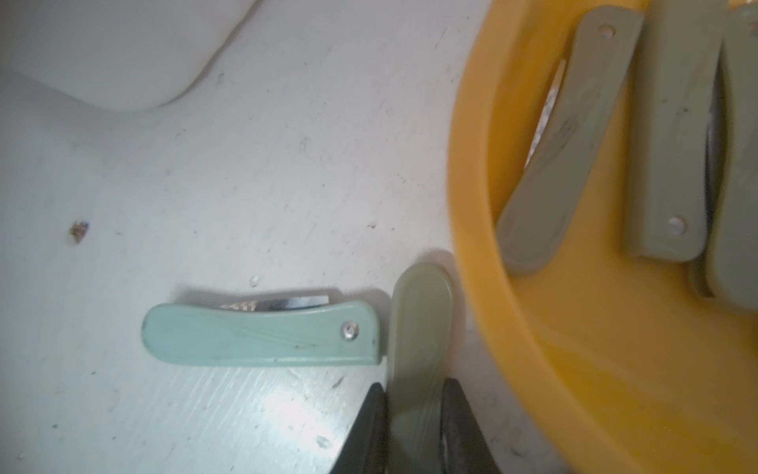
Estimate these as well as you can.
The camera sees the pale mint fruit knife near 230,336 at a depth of 4.0 inches.
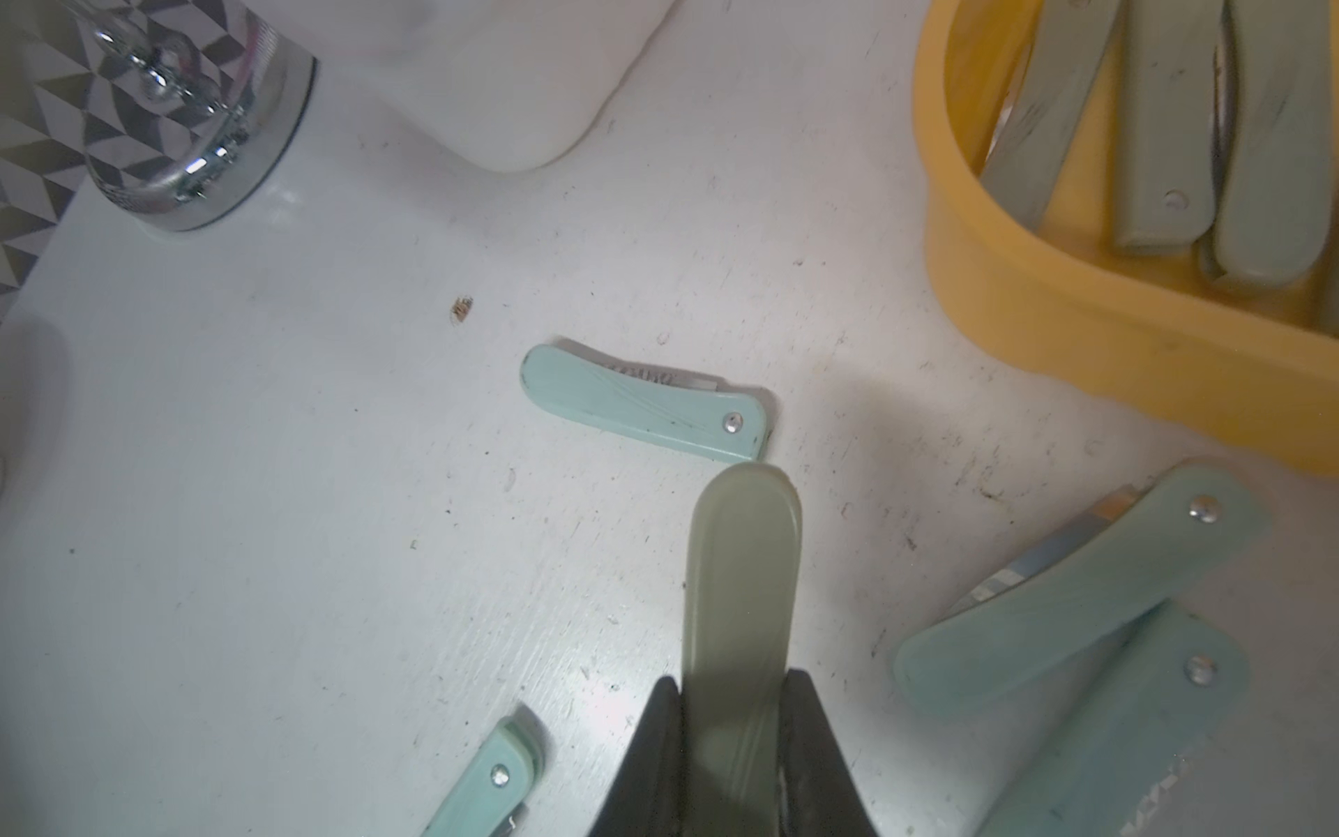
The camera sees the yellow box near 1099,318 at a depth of 3.5 inches.
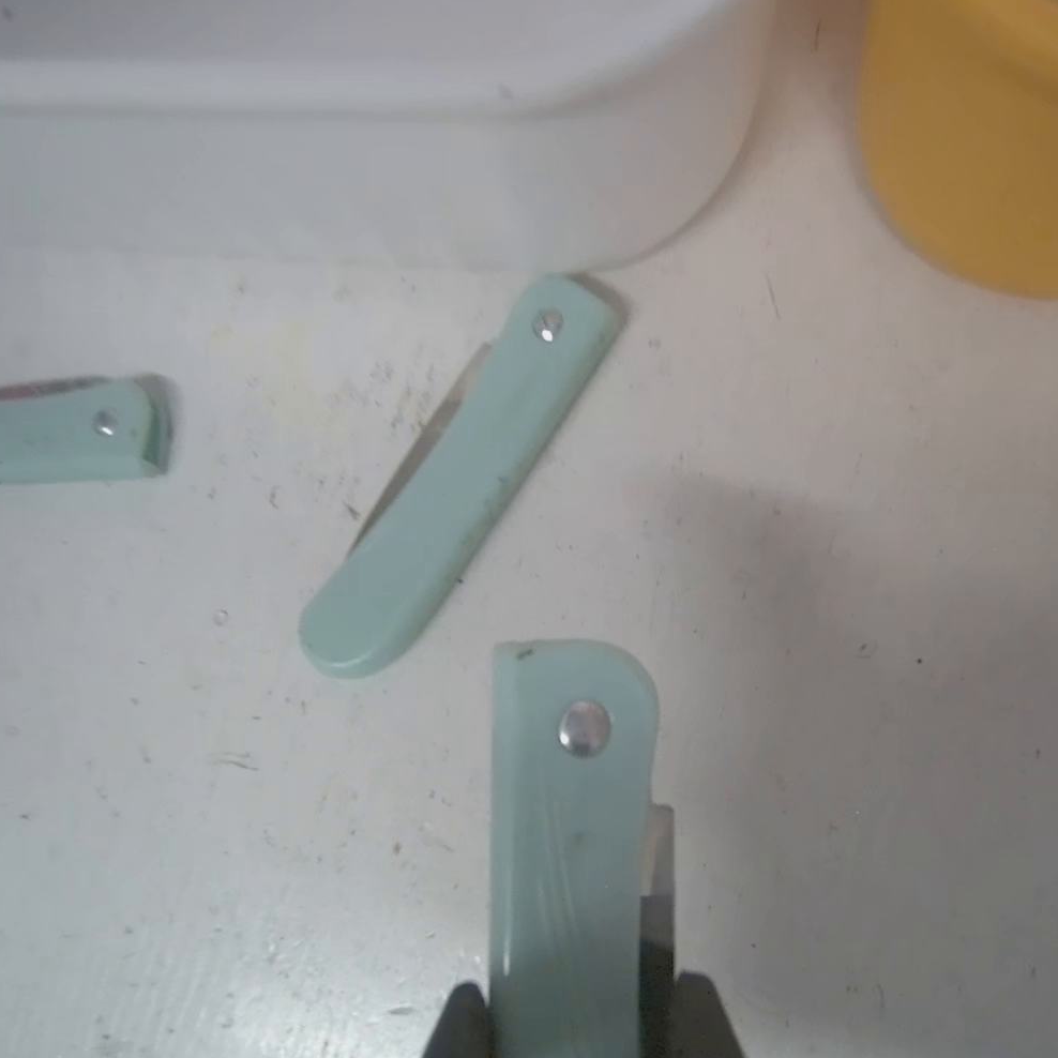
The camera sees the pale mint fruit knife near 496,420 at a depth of 6.4 inches.
